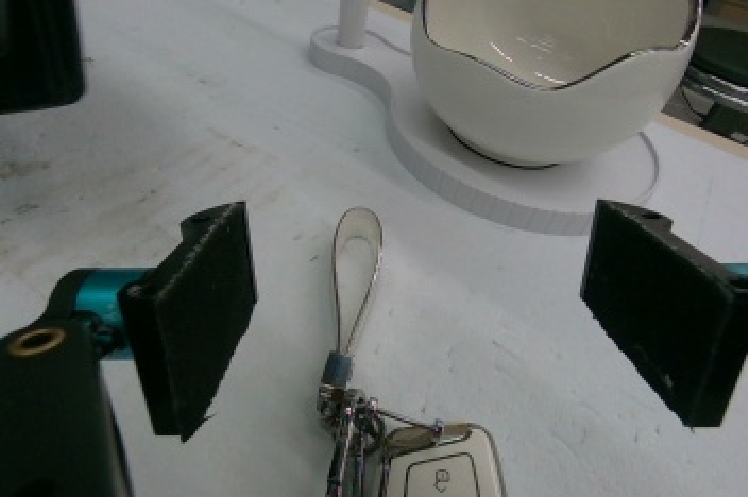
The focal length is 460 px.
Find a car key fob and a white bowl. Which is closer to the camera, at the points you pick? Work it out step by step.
Car key fob: at (440, 472), depth ≈ 12.8 cm
White bowl: at (549, 75), depth ≈ 27.0 cm
Depths: 12.8 < 27.0
Answer: car key fob
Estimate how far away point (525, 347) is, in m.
0.183
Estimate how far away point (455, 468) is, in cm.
12.9
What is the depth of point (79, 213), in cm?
19.9
